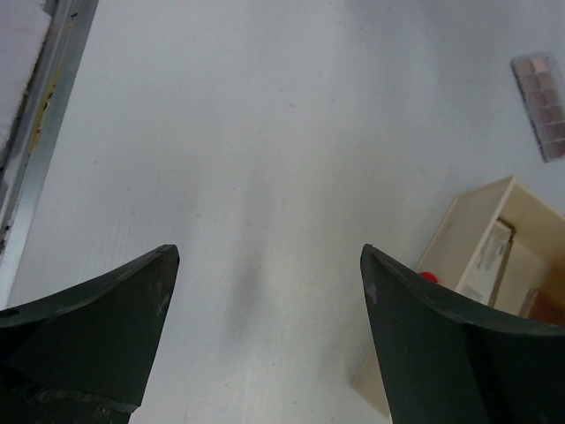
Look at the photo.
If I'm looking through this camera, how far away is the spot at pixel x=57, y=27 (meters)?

0.322

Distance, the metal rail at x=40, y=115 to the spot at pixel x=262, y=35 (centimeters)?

22.5

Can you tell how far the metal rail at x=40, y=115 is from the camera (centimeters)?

30.5

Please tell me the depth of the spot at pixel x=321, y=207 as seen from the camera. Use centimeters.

33.7

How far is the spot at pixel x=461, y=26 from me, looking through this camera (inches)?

16.0

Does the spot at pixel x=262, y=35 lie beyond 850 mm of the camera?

No

